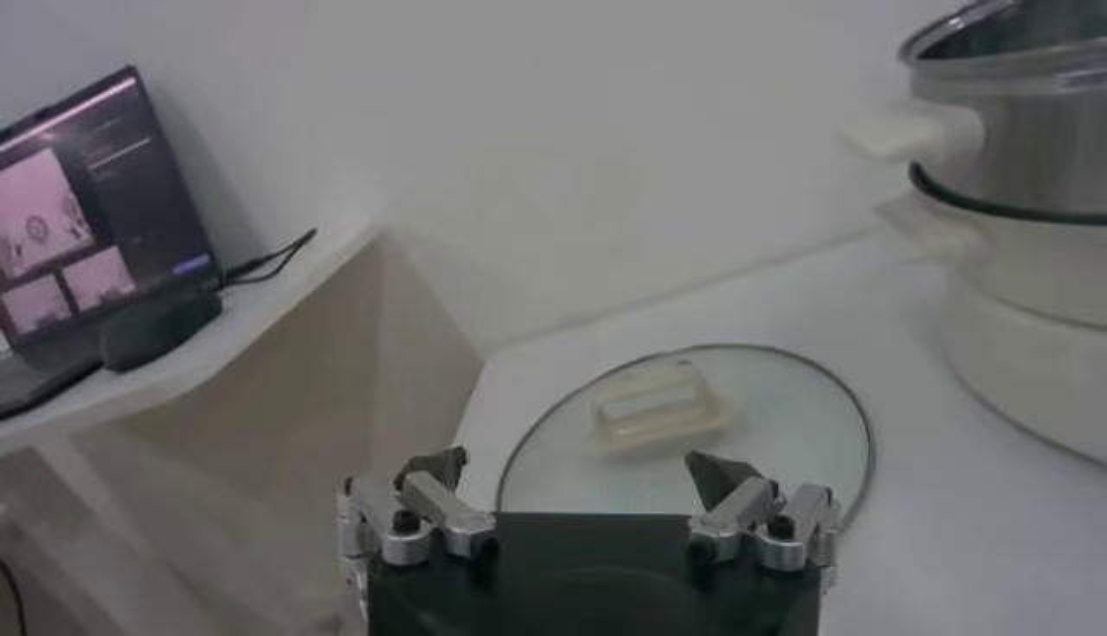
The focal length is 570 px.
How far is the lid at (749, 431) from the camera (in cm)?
46.7
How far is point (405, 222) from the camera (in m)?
0.671
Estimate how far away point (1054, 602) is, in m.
0.259
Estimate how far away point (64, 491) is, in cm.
79.8
